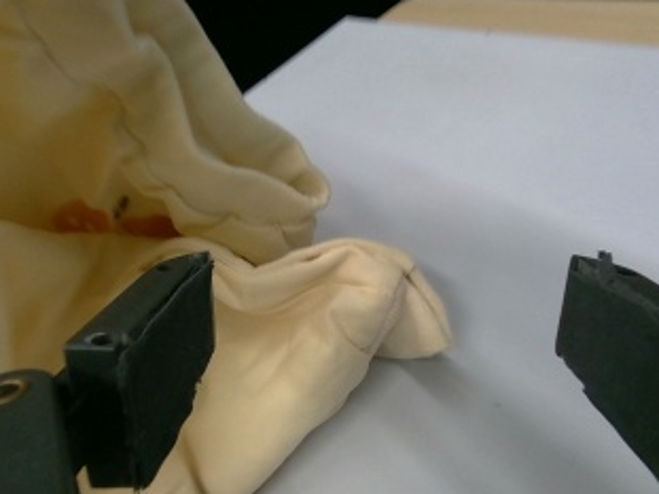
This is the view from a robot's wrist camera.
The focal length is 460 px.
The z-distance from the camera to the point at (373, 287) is 18.5 centimeters.
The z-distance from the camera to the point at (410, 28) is 44.7 centimeters.
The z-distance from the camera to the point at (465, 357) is 19.8 centimeters.
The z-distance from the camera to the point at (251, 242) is 20.8 centimeters.
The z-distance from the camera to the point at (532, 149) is 26.7 centimeters.
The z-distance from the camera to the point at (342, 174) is 32.7 centimeters.
